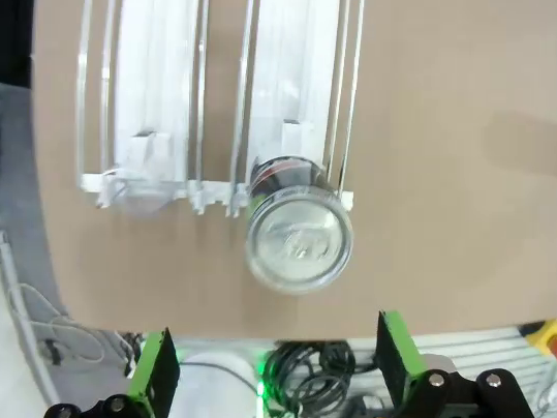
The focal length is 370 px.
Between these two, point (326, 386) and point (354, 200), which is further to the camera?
point (326, 386)

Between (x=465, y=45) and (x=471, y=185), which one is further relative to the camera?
(x=471, y=185)

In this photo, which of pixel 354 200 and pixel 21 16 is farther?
pixel 21 16

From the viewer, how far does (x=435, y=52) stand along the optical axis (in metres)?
0.298

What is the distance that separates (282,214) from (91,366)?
1.724 m

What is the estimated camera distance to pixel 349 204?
0.340 meters

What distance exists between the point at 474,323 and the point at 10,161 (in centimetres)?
152.1

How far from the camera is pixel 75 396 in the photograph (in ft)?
5.126

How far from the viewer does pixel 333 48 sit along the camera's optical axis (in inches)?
11.51

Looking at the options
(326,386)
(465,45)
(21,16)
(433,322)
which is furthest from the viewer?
(21,16)

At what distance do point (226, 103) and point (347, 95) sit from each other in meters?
0.103

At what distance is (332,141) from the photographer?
1.054 feet

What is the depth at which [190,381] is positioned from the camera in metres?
0.508

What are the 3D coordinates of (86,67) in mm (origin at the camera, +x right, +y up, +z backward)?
(-169, 126, -287)

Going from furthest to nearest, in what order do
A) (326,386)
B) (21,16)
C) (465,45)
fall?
(21,16), (326,386), (465,45)

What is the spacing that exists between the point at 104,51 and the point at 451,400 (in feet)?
1.108

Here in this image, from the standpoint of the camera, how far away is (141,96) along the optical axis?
29.5 centimetres

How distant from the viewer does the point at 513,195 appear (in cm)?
34.6

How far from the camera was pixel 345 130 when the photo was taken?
31.9 centimetres

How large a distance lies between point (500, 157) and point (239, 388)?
0.460 m

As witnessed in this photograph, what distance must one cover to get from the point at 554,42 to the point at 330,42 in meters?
0.253

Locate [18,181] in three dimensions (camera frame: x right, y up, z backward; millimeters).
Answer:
(-1005, 109, -1206)

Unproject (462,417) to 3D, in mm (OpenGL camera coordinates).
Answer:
(55, -60, -89)
